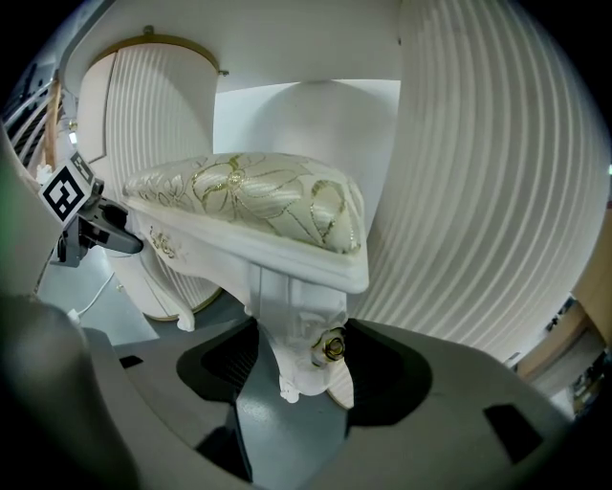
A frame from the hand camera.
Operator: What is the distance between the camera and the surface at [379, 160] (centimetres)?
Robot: 30cm
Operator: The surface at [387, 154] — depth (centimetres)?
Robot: 28cm
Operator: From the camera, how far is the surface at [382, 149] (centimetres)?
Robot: 29cm
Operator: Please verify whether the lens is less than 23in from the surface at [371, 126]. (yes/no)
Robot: yes
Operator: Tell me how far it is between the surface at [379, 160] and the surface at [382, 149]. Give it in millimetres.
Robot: 28mm
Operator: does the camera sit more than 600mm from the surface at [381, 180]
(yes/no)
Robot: no
